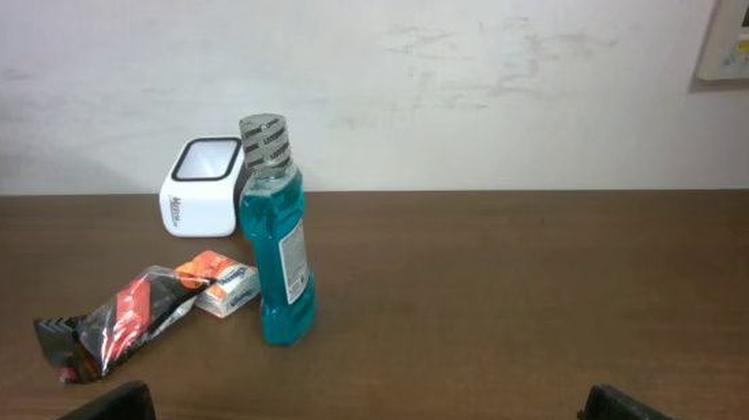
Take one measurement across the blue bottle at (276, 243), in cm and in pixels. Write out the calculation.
True span ≈ 17.6 cm
Edges: (261, 115), (288, 344)
Span in pixels = sqrt((288 - 261)^2 + (344 - 115)^2) = 231 px
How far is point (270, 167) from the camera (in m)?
0.301
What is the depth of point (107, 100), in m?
0.609
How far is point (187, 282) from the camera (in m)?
0.391
